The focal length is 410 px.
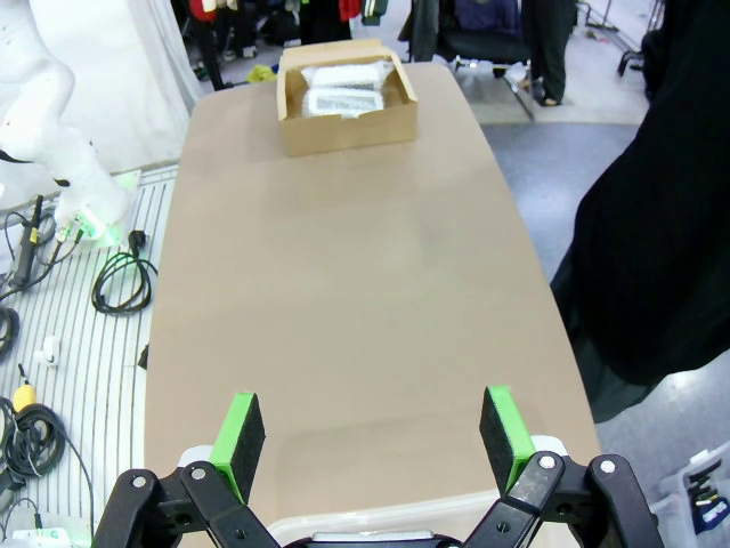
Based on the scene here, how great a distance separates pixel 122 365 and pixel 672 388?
6.169 feet

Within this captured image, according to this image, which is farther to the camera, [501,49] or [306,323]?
[501,49]

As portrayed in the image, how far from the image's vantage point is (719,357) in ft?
4.58

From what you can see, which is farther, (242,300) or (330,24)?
(330,24)

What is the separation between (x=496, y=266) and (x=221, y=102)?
70.0cm

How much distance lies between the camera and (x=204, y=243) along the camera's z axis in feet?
2.12

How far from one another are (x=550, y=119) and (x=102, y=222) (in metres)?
2.34

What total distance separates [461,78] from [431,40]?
19.31 inches

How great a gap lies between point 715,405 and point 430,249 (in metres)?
1.68

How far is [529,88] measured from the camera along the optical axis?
2277 millimetres

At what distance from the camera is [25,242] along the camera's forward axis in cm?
77.5

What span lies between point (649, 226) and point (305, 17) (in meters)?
1.72

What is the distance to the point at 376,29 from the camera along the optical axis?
2.62 meters

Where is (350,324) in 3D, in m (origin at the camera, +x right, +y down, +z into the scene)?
(-0.020, 0.057, 0.562)

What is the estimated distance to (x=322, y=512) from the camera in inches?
17.23

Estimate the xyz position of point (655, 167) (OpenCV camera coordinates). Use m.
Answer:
(0.400, -0.159, 0.461)

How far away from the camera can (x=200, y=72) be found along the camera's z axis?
2.42 m

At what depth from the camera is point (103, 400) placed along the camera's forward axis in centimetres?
64.7

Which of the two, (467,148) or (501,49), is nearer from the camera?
(467,148)

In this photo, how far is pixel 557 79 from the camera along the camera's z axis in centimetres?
209.5

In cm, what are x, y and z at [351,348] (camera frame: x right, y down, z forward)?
(-1.8, 8.7, 54.3)

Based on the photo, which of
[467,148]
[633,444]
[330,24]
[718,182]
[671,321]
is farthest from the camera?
[330,24]

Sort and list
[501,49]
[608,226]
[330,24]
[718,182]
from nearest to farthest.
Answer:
[718,182]
[608,226]
[330,24]
[501,49]
